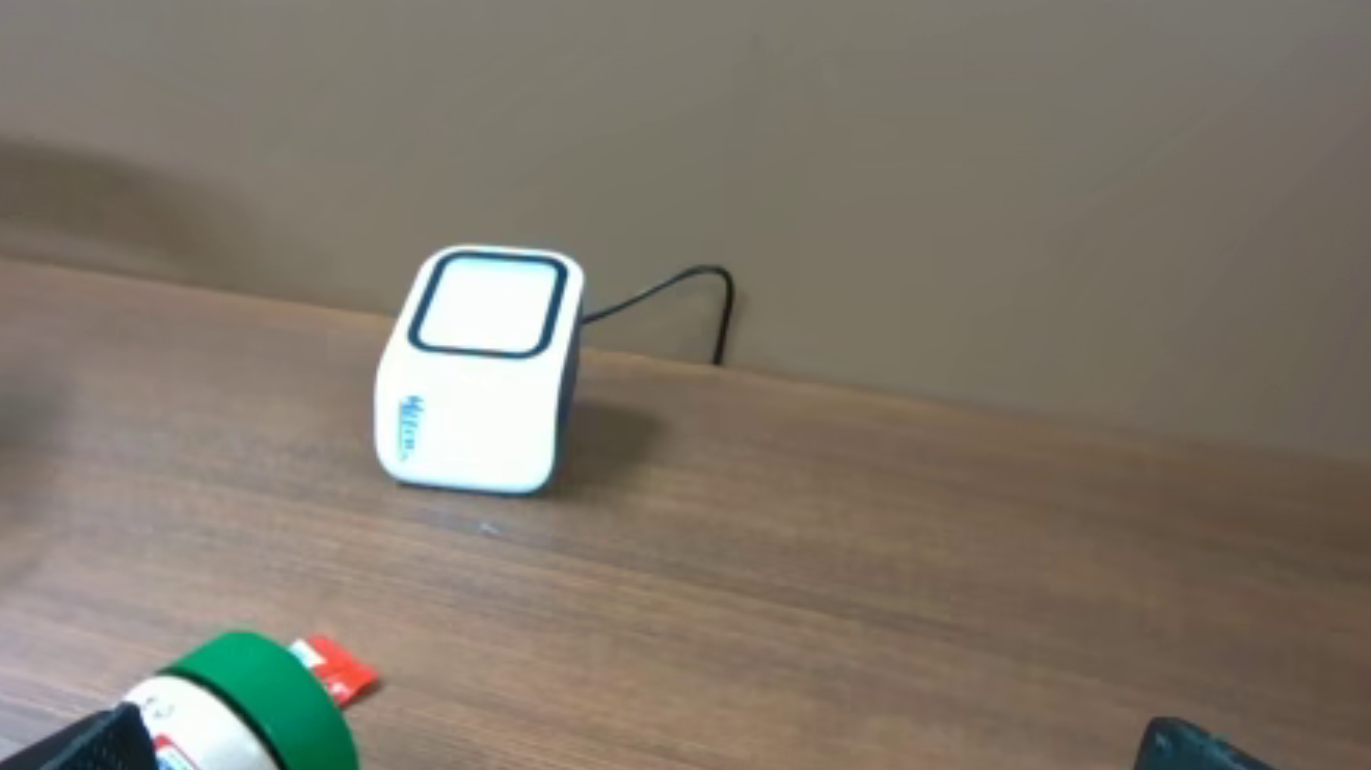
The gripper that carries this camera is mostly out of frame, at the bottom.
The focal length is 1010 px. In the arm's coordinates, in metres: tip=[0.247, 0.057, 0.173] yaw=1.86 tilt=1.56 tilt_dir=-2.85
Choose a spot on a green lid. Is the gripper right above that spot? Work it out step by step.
Green lid: pixel (238, 665)
Where the gripper would land: below the image
Gap right in the image ≈ -0.101 m
Gap up in the image ≈ 0.134 m
Image right, in the arm's axes = (cos(yaw), sin(yaw)) = (cos(1.86), sin(1.86)) = (-0.285, 0.958)
Image up, in the arm's axes = (-sin(yaw), cos(yaw)) = (-0.958, -0.285)
Move = gap right × image right + gap up × image up = -0.101 × (-0.285, 0.958) + 0.134 × (-0.958, -0.285) = (-0.100, -0.135) m
Goal = tip + move = (0.247, 0.057) + (-0.100, -0.135) = (0.147, -0.078) m
Distance to move = √((-0.100)² + (-0.135)²) = 0.168 m
Lined up (within 0.02 m)? 0.168 ≥ 0.02, so no
